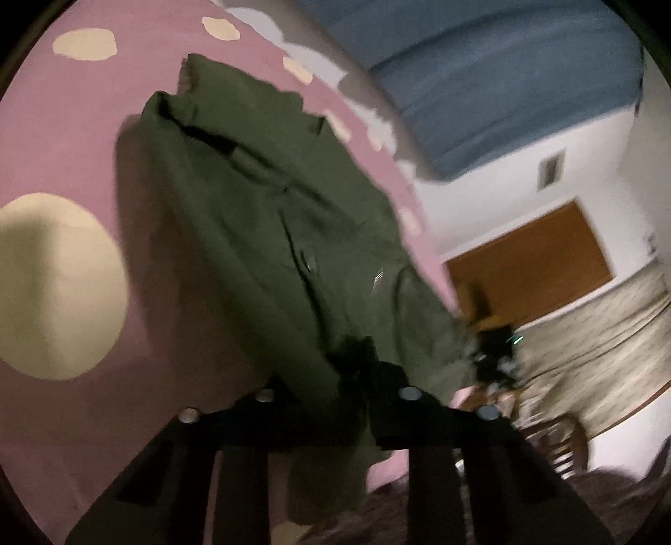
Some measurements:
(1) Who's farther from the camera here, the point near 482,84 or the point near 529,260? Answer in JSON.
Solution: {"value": "point near 529,260"}
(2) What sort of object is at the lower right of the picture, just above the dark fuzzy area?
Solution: It is a wooden chair with a slatted back.
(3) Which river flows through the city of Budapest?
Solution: The Danube
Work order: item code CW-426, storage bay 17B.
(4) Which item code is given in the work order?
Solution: The item code is CW-426.
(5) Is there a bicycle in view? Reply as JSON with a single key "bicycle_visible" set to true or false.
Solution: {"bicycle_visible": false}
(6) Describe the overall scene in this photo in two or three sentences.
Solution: A dark green garment with buttons lies on a pink surface with cream-coloured dots, with a black gripper in the foreground. Behind it are white walls, a brown wooden panel, a hanging blue fabric and a wooden chair. The view is tilted and strongly curved, as if through a wide-angle lens.
